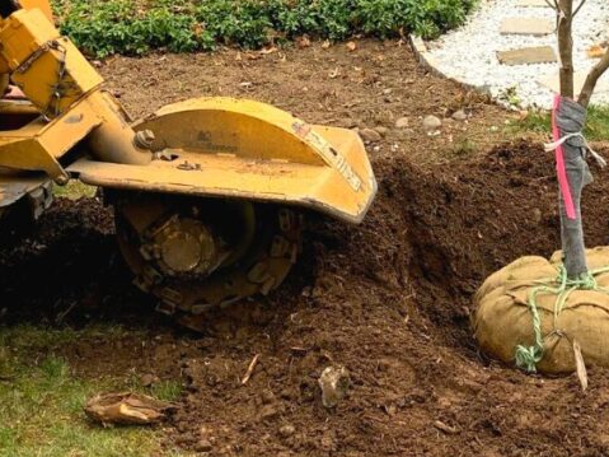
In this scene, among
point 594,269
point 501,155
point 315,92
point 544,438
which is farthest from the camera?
point 315,92

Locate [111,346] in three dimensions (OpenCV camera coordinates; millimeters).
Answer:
(-737, 452, 4832)

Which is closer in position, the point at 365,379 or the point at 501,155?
the point at 365,379

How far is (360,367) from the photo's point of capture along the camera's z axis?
427 cm

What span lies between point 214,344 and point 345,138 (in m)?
0.98

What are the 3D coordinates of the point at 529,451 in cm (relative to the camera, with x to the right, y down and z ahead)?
(69, 68, 383)

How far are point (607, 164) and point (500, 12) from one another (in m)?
2.94

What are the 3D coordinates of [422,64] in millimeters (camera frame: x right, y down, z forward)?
(742, -1028, 7897)

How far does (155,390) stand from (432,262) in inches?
53.6

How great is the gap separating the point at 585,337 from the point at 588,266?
407mm

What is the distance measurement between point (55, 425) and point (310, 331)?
944mm

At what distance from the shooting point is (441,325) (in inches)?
194

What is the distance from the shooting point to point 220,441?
413 centimetres

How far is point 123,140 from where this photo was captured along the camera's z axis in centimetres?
477

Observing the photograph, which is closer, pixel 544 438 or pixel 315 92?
pixel 544 438

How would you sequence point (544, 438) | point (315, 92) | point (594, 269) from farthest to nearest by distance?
1. point (315, 92)
2. point (594, 269)
3. point (544, 438)

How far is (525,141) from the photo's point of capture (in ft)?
20.4

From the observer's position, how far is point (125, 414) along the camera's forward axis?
4.25 metres

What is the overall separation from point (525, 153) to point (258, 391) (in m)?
2.32

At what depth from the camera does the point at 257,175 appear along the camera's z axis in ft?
14.7

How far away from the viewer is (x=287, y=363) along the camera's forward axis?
4436 mm

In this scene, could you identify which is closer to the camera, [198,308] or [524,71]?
[198,308]

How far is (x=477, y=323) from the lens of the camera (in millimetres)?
4670
